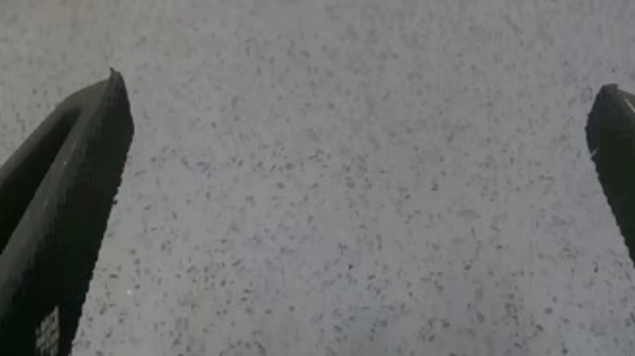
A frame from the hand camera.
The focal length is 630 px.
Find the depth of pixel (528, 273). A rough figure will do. 30 centimetres
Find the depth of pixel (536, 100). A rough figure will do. 37 centimetres
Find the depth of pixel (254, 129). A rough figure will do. 36 centimetres
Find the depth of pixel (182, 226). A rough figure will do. 31 centimetres
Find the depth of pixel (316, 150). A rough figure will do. 35 centimetres
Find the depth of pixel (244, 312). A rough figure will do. 28 centimetres
